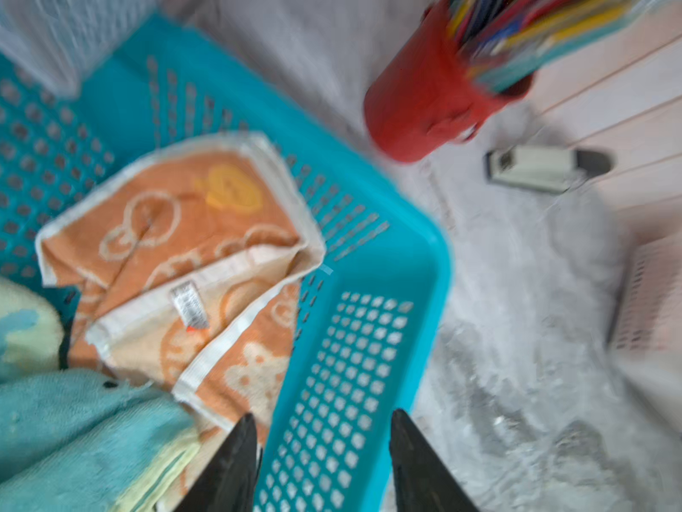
So, the orange-and-cream bunny towel at column 187, row 248 or the teal basket at column 20, row 150, which would you say is closer to the gripper's fingertips?
Options: the orange-and-cream bunny towel | the teal basket
Answer:
the orange-and-cream bunny towel
which direction does the teal basket at column 20, row 150 need to be dragged to reach the barcode label at column 184, row 294, right or left?
Options: right | left
Answer:
right
Name the horizontal direction in the image that the white basket at column 56, row 38 should be moved to align with the gripper.
Options: right | left
Answer:
right
Tell me: is the barcode label at column 184, row 294 closer to or farther from the camera than the white basket at column 56, row 38?
Options: farther | closer
Answer:
farther
In the image, to move the white basket at column 56, row 38 to the barcode label at column 184, row 294, is the direction down or up?
Options: up | down
Answer:
down
